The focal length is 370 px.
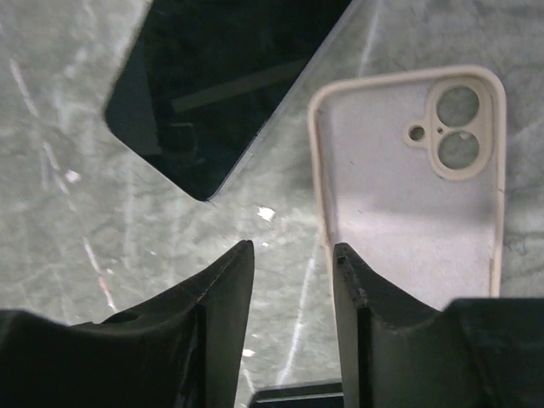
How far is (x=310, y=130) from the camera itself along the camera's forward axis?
0.165 metres

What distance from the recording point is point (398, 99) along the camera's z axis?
0.150m

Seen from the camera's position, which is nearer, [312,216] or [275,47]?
[275,47]

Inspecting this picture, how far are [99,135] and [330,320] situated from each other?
0.512ft

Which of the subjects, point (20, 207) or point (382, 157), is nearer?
point (382, 157)

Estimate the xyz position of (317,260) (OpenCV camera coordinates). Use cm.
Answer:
(2.3, 2.9, 19.0)

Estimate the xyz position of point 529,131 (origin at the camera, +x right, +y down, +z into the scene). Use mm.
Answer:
(103, -29, 140)

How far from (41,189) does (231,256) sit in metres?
0.159

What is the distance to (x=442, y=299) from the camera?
0.584 ft

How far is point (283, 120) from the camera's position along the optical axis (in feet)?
0.553

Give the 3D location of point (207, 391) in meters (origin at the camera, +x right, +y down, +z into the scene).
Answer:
(-0.014, 0.042, 0.084)

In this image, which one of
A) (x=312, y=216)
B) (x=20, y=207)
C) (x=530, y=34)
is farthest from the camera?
(x=20, y=207)

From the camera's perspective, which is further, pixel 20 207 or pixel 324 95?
pixel 20 207

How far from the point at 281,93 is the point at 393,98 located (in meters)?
0.047

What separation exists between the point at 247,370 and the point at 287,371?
0.027 m

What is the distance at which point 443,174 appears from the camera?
15.5 cm

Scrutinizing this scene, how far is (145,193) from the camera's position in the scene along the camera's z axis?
206 mm

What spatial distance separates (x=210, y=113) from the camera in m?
0.173

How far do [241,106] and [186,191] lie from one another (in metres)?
0.051

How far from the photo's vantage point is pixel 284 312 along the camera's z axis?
209 mm

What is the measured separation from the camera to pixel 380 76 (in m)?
0.148

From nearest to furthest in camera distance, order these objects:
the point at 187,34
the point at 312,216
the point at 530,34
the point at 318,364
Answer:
the point at 530,34 < the point at 187,34 < the point at 312,216 < the point at 318,364

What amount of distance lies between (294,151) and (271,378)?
0.475 ft
